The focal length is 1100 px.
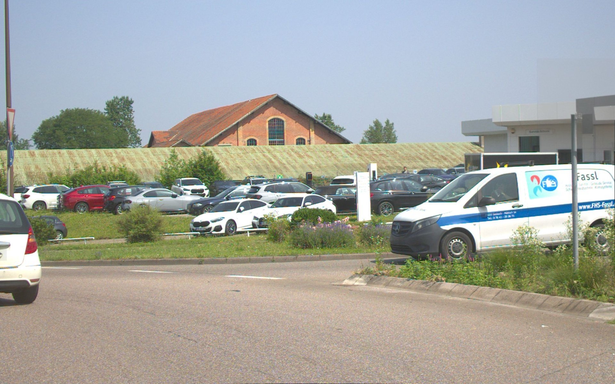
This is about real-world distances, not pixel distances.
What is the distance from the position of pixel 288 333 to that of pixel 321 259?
1239 centimetres

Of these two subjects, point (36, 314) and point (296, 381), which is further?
point (36, 314)

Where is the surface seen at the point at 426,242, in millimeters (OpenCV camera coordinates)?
(2351, 1047, 21300)

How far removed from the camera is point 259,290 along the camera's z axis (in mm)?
16376

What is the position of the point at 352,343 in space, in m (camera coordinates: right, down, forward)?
(0.45, 1.49, 10.59)

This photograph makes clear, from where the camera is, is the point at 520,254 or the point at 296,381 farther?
the point at 520,254

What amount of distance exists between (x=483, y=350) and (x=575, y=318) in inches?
114

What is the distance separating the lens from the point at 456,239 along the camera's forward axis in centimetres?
2121

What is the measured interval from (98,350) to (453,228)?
11916 mm

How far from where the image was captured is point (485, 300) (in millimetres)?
14775

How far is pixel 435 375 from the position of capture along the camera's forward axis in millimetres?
8787

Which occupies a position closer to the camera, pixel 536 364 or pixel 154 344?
pixel 536 364

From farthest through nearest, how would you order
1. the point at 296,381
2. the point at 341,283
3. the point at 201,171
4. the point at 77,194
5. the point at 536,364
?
the point at 201,171, the point at 77,194, the point at 341,283, the point at 536,364, the point at 296,381

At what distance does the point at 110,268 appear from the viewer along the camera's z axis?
22.1 meters

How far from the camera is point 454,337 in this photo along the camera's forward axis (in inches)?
430

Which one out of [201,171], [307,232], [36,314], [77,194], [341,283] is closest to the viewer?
[36,314]

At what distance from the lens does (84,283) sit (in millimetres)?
18153

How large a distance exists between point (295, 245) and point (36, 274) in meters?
13.4

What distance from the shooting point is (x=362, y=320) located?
12.5 meters

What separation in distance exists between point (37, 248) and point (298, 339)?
481 centimetres

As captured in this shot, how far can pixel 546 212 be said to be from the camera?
71.2 feet

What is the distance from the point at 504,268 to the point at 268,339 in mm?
6429

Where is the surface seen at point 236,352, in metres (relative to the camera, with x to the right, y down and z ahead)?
(-0.63, 1.50, 10.03)
